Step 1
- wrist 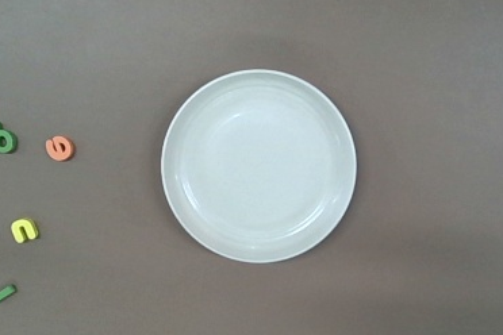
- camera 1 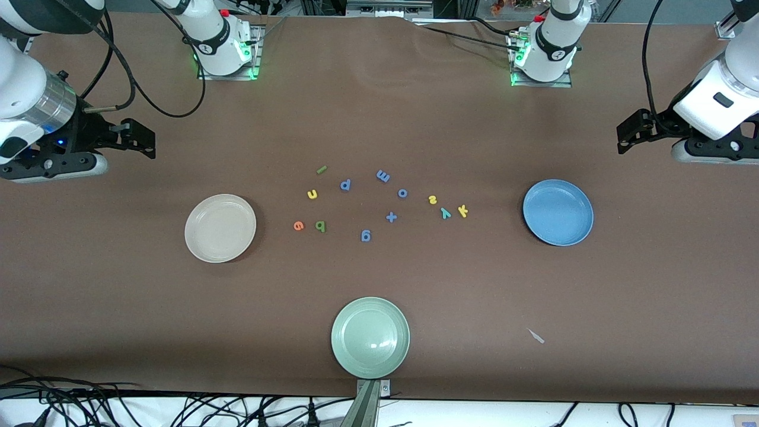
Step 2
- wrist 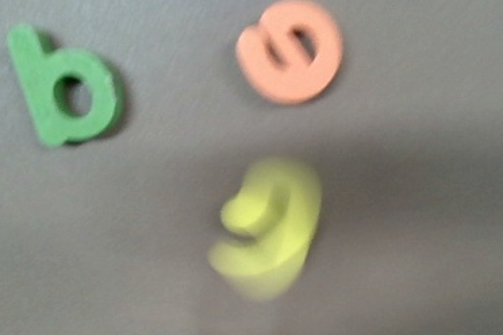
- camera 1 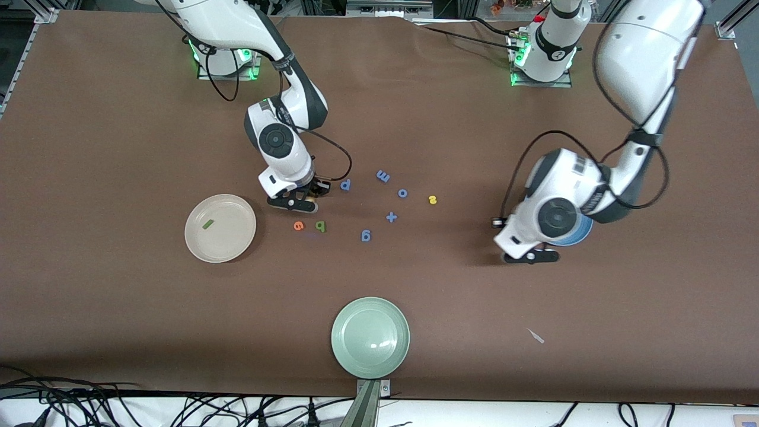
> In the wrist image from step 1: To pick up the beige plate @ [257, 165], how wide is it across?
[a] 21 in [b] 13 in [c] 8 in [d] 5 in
c
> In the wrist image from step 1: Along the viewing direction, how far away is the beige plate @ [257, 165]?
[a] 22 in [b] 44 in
a
